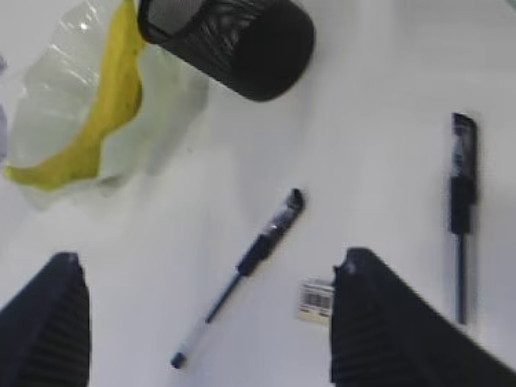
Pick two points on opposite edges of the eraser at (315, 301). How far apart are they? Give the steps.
True size ≈ 2.5 cm
Edges: (313, 322), (318, 280)
Apparent size = √((318 − 313)² + (322 − 280)²) = 42 px
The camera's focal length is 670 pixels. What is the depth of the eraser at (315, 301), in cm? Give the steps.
Depth = focal length × true size / apparent size = 670 × 2.5 / 42 = 39.9 cm
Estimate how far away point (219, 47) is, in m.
0.455
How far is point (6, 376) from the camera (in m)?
0.078
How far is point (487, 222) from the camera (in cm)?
35.3
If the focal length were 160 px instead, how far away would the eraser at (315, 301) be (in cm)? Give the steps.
Depth = focal length × true size / apparent size = 160 × 2.5 / 42 = 9.5 cm
